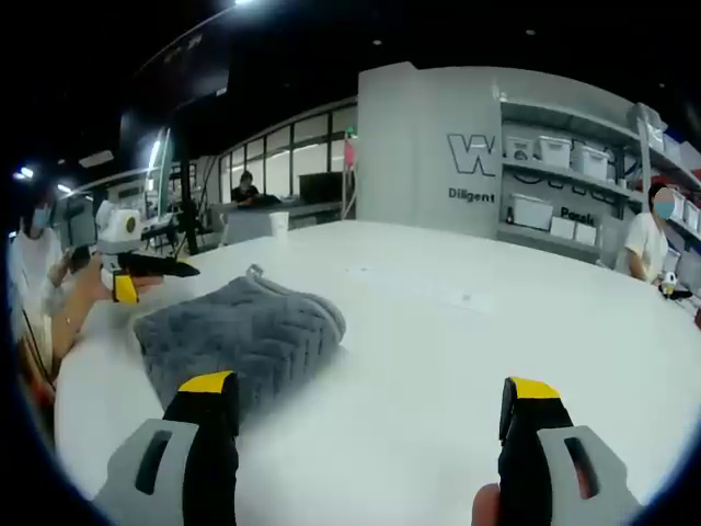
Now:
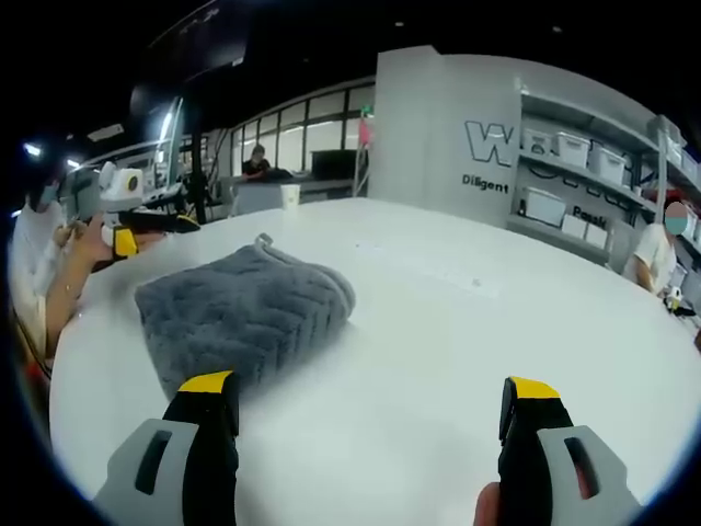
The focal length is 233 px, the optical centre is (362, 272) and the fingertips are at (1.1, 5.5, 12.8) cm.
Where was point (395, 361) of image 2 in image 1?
[388, 381]
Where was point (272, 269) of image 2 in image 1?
[264, 299]
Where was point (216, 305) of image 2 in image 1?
[213, 336]
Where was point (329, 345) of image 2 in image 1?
[323, 370]
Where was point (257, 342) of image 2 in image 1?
[254, 371]
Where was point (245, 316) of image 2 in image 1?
[241, 346]
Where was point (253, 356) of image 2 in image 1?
[251, 384]
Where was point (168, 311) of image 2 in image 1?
[168, 343]
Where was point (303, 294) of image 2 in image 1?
[295, 323]
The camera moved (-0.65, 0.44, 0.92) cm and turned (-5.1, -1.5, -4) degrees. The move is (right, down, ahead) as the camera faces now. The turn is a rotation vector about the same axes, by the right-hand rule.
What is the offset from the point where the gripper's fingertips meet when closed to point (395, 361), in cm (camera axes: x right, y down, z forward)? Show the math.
Same point in image 1: (388, 381)
Lens distortion: small
Without the rotation = (388, 381) rotated by (5.1, 1.5, 4) degrees = (386, 359)
Disparity in x = 386 − 395 = -9 px, too small to triangulate
Depth ≈ 19.2 cm
Right of the camera ≈ 2.9 cm
Down from the camera ≈ 7.7 cm
From the fingertips = (right, down, depth) − fingertips = (2.9, 7.7, 19.2) − (1.1, 5.5, 12.8) = (1.8, 2.2, 6.4) cm
Would the fingertips close on that exact spot? no
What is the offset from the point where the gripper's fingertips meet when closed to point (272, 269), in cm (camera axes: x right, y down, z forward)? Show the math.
Same point in image 1: (264, 299)
Lens distortion: small
Without the rotation = (264, 299) rotated by (5.1, 1.5, 4) degrees = (271, 271)
Disparity in y = 271 − 269 = 2 px, too small to triangulate
Depth ≈ 21.5 cm
Right of the camera ≈ -8.8 cm
Down from the camera ≈ -0.4 cm
From the fingertips = (right, down, depth) − fingertips = (-8.8, -0.4, 21.5) − (1.1, 5.5, 12.8) = (-9.9, -5.9, 8.7) cm
Would the fingertips close on that exact spot? no
